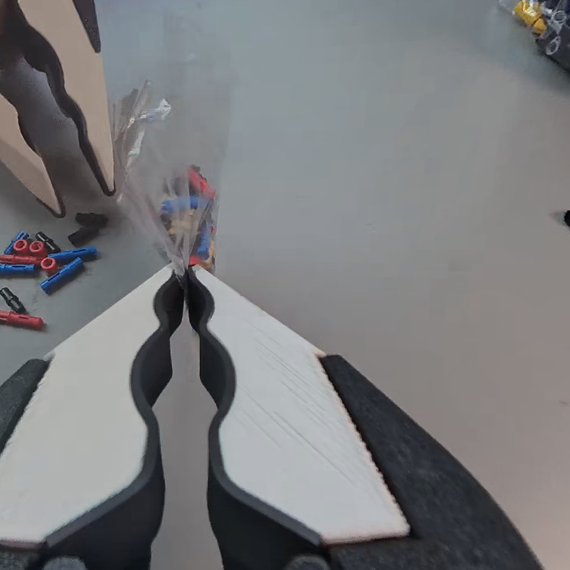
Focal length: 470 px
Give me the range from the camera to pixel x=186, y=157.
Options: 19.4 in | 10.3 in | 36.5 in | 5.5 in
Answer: 5.5 in
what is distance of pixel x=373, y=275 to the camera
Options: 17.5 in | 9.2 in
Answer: 9.2 in
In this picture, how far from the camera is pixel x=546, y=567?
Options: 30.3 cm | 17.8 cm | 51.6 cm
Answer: 17.8 cm
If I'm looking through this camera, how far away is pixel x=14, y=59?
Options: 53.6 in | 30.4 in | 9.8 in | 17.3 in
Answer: 9.8 in
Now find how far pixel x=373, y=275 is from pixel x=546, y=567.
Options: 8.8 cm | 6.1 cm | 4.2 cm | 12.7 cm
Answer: 12.7 cm
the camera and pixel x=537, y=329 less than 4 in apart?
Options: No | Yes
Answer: No
